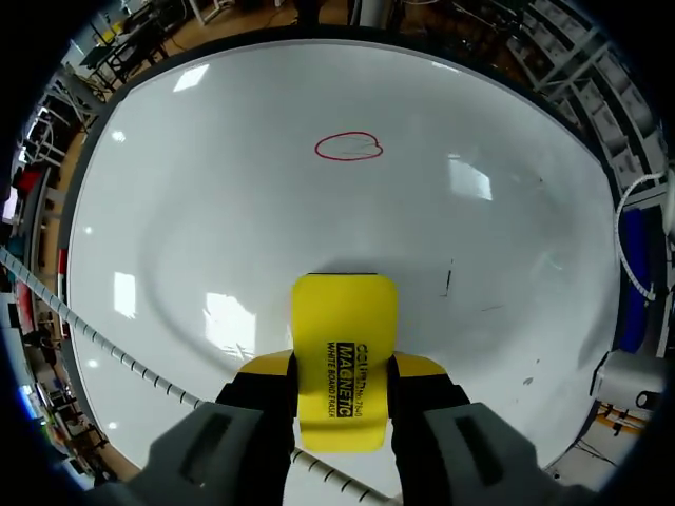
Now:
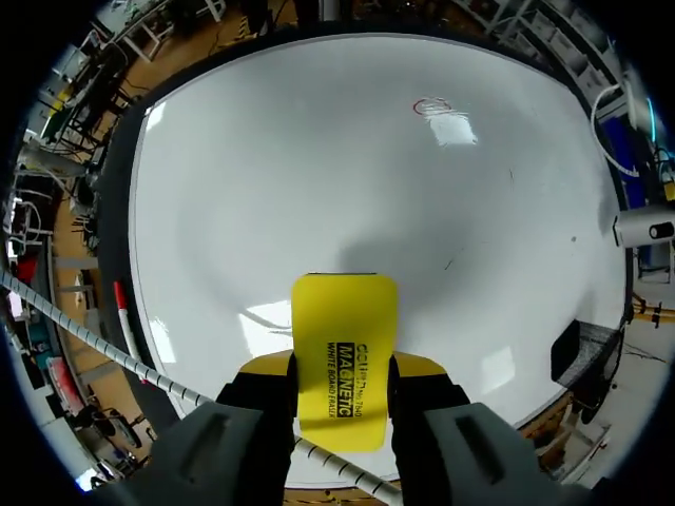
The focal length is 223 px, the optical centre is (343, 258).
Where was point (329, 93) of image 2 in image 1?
[226, 117]
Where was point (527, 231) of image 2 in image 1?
hidden
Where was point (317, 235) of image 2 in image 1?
[153, 289]
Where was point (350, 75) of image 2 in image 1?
[264, 93]
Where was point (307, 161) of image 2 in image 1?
[167, 205]
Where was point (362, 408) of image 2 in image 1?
moved
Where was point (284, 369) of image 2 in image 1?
on the gripper
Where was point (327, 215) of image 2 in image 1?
[162, 272]
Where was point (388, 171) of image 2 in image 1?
[229, 240]
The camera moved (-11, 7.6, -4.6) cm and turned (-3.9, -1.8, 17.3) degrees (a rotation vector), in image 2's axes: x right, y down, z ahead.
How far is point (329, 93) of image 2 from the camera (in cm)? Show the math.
In image 1: (226, 117)
Lens distortion: too large to triangulate
Estimated depth ~ 18.0 cm
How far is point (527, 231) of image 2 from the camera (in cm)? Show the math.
In image 1: hidden, so can't triangulate
Estimated depth ~ 17.5 cm
